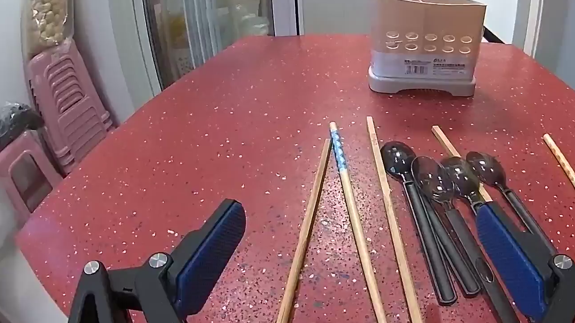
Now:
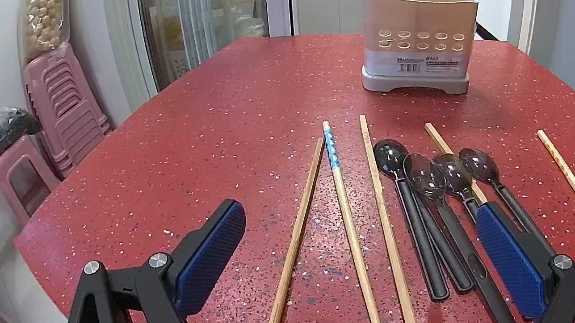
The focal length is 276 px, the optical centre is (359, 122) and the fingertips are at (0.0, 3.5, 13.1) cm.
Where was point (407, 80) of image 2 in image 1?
[414, 81]
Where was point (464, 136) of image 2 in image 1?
[471, 139]
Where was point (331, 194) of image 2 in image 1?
[338, 196]
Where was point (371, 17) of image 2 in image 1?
[378, 18]
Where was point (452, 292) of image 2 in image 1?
[460, 296]
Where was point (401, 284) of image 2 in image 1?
[409, 288]
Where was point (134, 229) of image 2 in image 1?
[137, 228]
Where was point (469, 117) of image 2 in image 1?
[476, 120]
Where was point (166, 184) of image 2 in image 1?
[170, 183]
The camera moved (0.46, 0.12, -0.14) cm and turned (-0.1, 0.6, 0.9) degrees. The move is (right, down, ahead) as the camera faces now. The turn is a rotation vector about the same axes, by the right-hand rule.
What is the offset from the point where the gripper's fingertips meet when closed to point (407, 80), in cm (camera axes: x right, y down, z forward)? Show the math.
Same point in image 1: (414, 81)
Lens distortion: small
With the camera's turn undone = (414, 81) rotated by (0.1, -0.6, -0.9) degrees = (410, 80)
Disparity in x = 410 - 407 = 3 px, too small to triangulate
Estimated depth: about 36.6 cm
Right of the camera: about 6.5 cm
Down from the camera: about -5.8 cm
Offset = (right, down, depth) - fingertips = (6.5, -5.8, 36.6) - (0.0, 3.5, 13.1) = (6.5, -9.3, 23.5) cm
Would the fingertips close on that exact spot? no
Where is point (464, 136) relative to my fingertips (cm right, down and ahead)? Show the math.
Same point in image 1: (471, 139)
Lens distortion: small
With the camera's turn undone = (471, 139) rotated by (0.1, -0.6, -0.9) degrees = (468, 137)
Disparity in x = 468 - 464 = 4 px, too small to triangulate
Estimated depth: about 28.3 cm
Right of the camera: about 11.4 cm
Down from the camera: about 1.5 cm
Offset = (right, down, depth) - fingertips = (11.4, 1.5, 28.3) - (0.0, 3.5, 13.1) = (11.4, -2.0, 15.2) cm
Would the fingertips close on that exact spot? no
